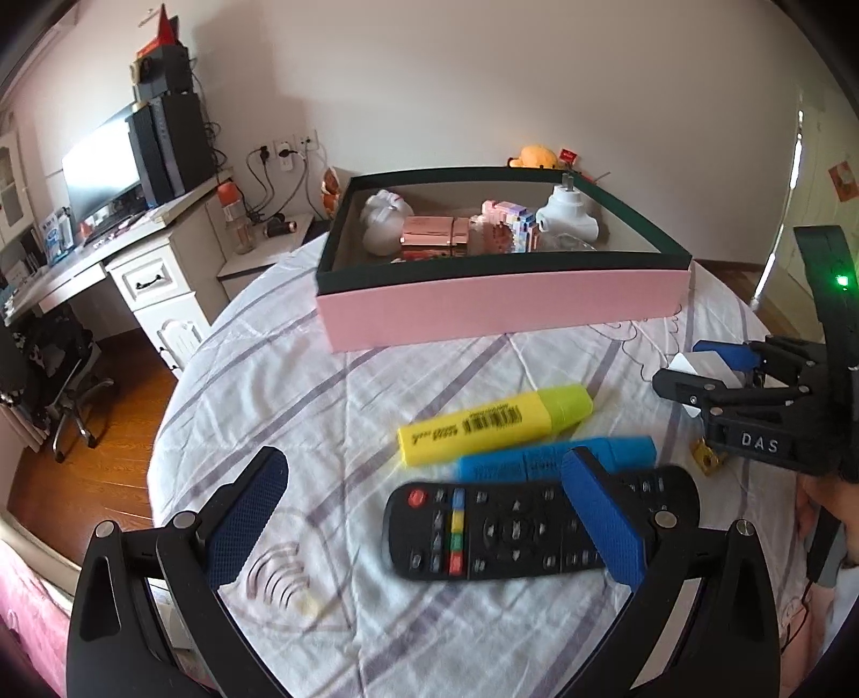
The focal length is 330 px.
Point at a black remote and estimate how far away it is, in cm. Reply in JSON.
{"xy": [510, 532], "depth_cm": 11.5}
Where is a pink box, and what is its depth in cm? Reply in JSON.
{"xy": [500, 306], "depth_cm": 20.4}
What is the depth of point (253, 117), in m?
0.89
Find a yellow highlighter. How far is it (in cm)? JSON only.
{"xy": [494, 424], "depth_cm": 15.4}
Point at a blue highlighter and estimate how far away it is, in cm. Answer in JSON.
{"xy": [553, 457], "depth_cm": 14.0}
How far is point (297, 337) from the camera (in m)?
0.23
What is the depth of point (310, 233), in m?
1.13
